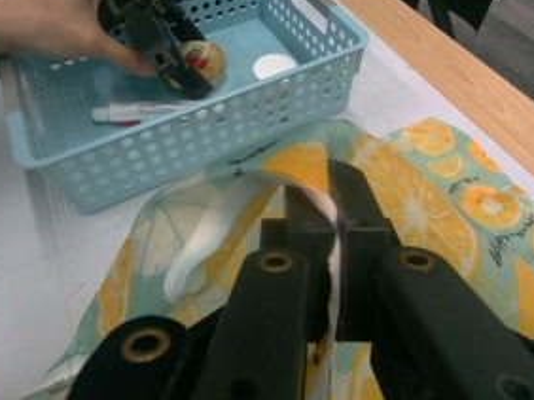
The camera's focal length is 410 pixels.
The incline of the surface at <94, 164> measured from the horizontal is 84°.
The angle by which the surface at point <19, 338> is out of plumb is 90°.
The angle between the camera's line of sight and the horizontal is 56°.
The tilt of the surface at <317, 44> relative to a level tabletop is 84°.
